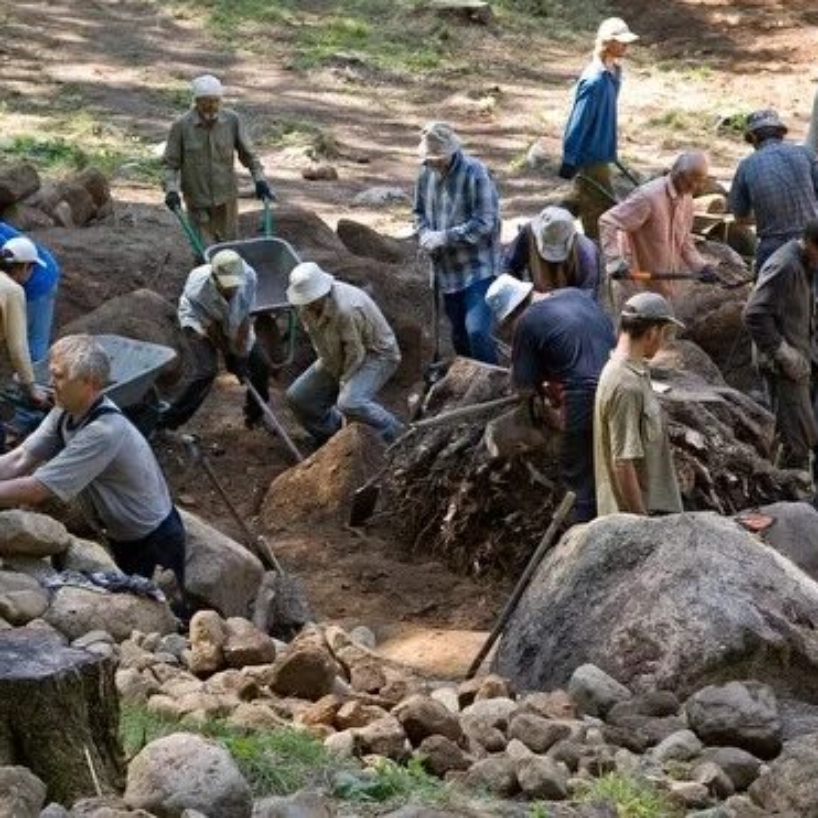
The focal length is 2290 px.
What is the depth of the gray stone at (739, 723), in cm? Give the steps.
Endpoints: (685, 717), (782, 717)
True size ≈ 29.9 cm
Size in the image = 782 - 685 = 97 px
Distance from the camera = focal length × true size / size in the image = 2290 × 29.9 / 97 = 705.9 cm
